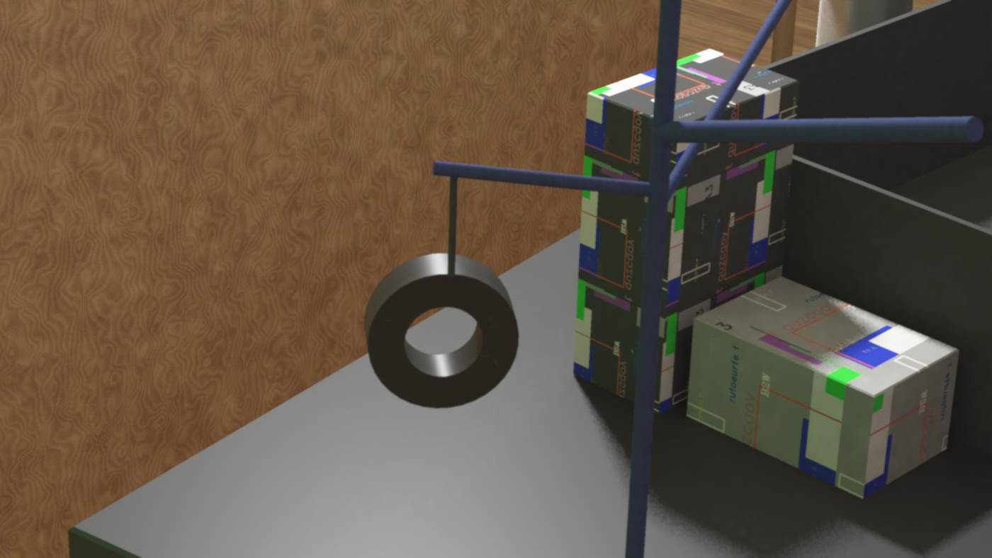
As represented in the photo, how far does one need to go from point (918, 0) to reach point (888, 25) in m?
2.282

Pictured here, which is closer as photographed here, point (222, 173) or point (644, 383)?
point (644, 383)

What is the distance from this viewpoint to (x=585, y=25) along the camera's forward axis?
1897 mm

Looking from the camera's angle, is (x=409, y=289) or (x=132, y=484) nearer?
(x=409, y=289)

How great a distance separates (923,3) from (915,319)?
2.511 meters

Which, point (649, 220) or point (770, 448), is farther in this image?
point (770, 448)

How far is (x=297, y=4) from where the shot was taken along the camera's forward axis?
1.590 m

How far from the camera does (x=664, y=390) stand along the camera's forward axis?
4.188 feet

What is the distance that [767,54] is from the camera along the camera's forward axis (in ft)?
11.423

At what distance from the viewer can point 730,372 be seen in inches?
49.13

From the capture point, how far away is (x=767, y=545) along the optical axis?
117.0cm

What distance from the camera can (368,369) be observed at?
131.7cm

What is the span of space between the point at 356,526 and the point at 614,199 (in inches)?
8.70

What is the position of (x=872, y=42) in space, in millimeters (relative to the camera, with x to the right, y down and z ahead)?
(228, -144, 1476)

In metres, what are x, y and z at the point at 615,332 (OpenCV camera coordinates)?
(0.063, 0.028, 1.285)

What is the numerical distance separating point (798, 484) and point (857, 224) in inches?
5.72

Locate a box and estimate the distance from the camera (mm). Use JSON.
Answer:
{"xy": [822, 385], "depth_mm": 1207}

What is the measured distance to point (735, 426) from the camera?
1257 millimetres
